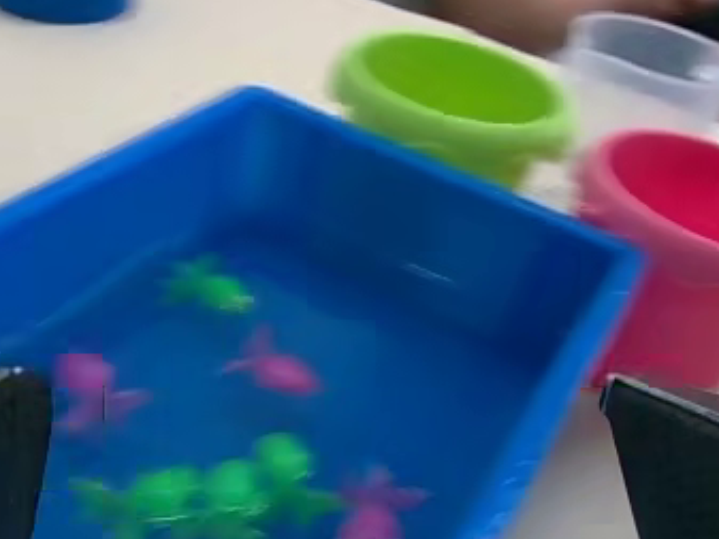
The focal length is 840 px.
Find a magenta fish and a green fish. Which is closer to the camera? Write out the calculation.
Magenta fish: pixel (372, 533), depth ≈ 28.2 cm
Green fish: pixel (195, 284), depth ≈ 37.6 cm
Depths: 28.2 < 37.6
Closer to the camera: magenta fish
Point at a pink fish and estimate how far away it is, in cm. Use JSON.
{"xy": [86, 376], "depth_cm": 31.2}
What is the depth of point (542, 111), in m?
0.43
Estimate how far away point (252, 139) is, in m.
0.40
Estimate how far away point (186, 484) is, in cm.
27.9
